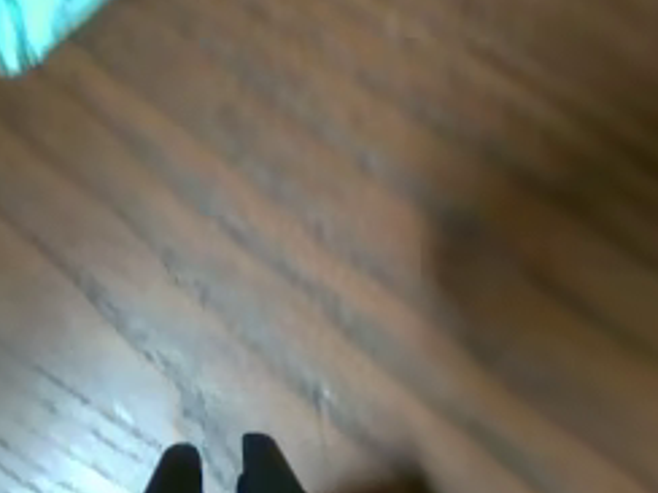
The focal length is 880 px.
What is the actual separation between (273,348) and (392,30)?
0.061m

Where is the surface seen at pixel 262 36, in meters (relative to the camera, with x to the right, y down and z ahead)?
(-0.012, -0.038, 0.158)

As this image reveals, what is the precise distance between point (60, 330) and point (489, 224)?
81mm

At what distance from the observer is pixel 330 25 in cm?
15.7

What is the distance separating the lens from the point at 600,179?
0.155 metres

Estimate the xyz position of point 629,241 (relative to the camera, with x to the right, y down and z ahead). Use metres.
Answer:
(0.049, -0.001, 0.156)

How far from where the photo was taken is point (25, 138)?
16.2 centimetres

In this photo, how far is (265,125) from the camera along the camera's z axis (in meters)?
0.159

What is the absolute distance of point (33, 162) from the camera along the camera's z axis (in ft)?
0.531

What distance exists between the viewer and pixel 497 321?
158 millimetres

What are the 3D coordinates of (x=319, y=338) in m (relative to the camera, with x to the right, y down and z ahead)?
(-0.002, 0.016, 0.160)

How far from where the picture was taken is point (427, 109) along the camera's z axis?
15.7 centimetres

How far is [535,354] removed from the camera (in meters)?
0.158

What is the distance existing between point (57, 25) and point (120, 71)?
16mm

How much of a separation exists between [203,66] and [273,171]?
0.024 metres

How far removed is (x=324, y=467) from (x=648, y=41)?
0.302 feet

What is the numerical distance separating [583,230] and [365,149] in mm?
39

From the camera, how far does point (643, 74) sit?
0.506 ft
